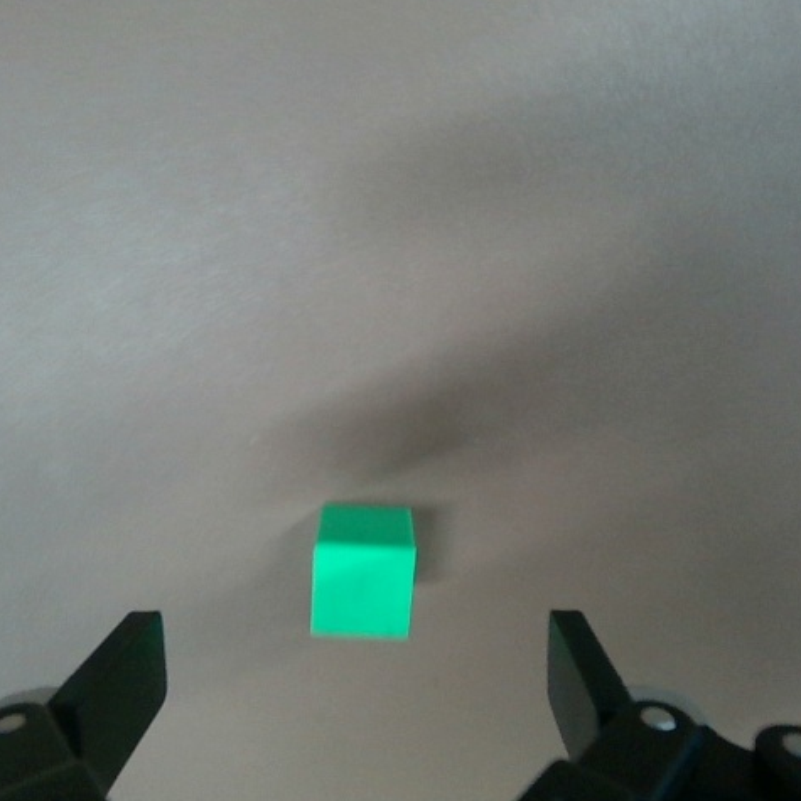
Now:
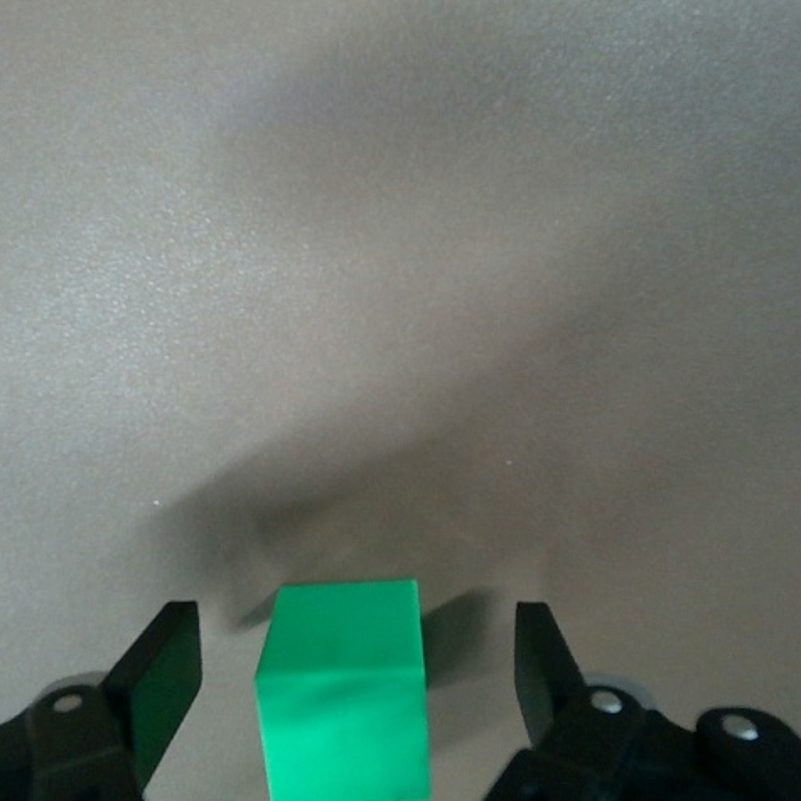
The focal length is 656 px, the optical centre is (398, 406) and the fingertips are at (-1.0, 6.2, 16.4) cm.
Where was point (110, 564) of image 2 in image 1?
[214, 480]
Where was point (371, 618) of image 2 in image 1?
[386, 528]
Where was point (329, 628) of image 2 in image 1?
[359, 531]
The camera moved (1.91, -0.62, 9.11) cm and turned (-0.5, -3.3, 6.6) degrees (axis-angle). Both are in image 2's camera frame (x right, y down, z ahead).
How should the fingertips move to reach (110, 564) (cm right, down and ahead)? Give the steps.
Match in image 1: (214, 480)
Lens distortion: small
Corrected for the turn = (214, 480) rotated by (0.5, 3.3, -6.6) degrees = (263, 491)
Disparity in x = 263 - 110 = 153 px
Pixels from centre = 263 - 398 = -135 px
Depth = (focal length * move right - pixels from centre * move ahead) / disparity = (656 * 1.91 - (-135) * 9.11) / 153 = (1252.96 - (-1229.85)) / 153 = 2482.81 / 153 = 16.2 cm
Right of the camera = (x - centre x) * depth / focal length = (110 - 398) * 16.2 / 656 = -7.1 cm
Down from the camera = (y - centre y) * depth / focal length = (564 - 406) * 16.2 / 656 = 3.9 cm
Offset = (right, down, depth) - fingertips = (-7.1, 3.9, 16.2) - (-1.0, 6.2, 16.4) = (-6.1, -2.3, -0.2) cm
Would the fingertips close on that exact spot? no
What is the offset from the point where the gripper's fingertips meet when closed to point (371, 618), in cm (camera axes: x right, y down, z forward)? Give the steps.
Match in image 1: (386, 528)
Lens distortion: small
Corrected for the turn = (386, 528) rotated by (0.5, 3.3, -6.6) degrees = (437, 521)
Disparity in y = 521 - 618 = -97 px
Pixels from centre = 521 - 406 = 115 px
Depth = (focal length * move down - pixels from centre * move ahead) / disparity = (656 * (-0.62) - 115 * 9.11) / (-97) = (-406.72 - 1047.65) / (-97) = -1454.37 / (-97) = 15.0 cm
Right of the camera = (x - centre x) * depth / focal length = (371 - 398) * 15.0 / 656 = -0.6 cm
Down from the camera = (y - centre y) * depth / focal length = (618 - 406) * 15.0 / 656 = 4.8 cm
Offset = (right, down, depth) - fingertips = (-0.6, 4.8, 15.0) - (-1.0, 6.2, 16.4) = (0.4, -1.4, -1.4) cm
Would the fingertips close on that exact spot? maybe
